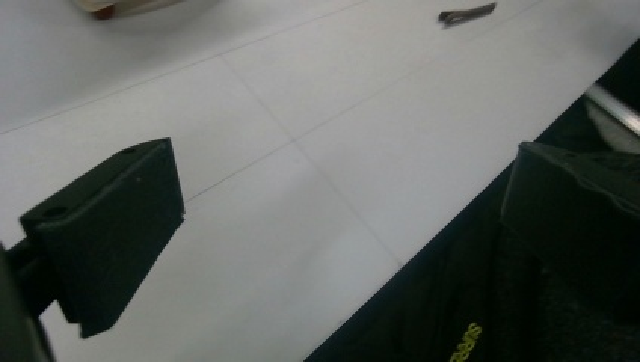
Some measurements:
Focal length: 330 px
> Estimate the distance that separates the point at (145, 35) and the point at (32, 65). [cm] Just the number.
7.2
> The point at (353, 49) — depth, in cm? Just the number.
27.8
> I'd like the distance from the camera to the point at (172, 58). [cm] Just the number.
23.5
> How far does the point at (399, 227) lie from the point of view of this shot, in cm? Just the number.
20.9
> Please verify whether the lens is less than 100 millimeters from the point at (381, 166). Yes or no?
no
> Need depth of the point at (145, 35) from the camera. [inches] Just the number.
9.4
